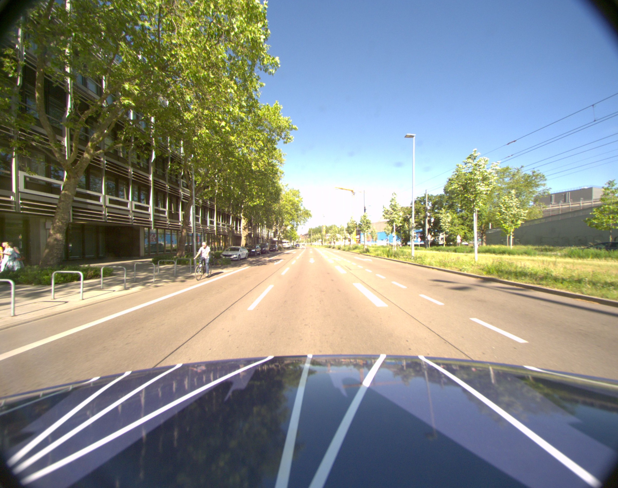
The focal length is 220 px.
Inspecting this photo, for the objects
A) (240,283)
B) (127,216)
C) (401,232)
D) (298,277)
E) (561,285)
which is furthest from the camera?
(401,232)

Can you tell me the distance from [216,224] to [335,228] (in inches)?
1340

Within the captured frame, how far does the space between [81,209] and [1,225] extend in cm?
450

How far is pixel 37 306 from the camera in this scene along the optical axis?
6.32 m

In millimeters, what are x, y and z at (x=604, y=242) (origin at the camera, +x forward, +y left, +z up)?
(28674, -38920, 567)

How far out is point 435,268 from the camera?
11.3 m

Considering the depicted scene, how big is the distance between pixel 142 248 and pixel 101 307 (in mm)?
18658

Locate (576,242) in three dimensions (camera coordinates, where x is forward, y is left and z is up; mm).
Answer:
(31987, -39203, 606)

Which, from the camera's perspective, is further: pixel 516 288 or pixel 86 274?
pixel 86 274

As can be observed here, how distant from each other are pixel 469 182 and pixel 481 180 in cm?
179

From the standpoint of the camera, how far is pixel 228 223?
148ft

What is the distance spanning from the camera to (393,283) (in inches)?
333

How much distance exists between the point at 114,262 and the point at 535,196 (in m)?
79.6

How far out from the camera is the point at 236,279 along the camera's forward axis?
35.7ft

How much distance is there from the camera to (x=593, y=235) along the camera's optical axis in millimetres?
29935

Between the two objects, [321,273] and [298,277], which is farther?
[321,273]

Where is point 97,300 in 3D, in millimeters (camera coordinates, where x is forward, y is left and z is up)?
(7088, 6948, -1751)

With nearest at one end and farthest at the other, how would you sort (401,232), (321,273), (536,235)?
(321,273)
(536,235)
(401,232)

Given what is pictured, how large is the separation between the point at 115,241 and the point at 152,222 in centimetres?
394

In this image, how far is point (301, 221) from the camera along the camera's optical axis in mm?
58211

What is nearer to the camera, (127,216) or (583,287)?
(583,287)

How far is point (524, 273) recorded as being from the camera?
8.31 m

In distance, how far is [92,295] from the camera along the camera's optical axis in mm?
7579
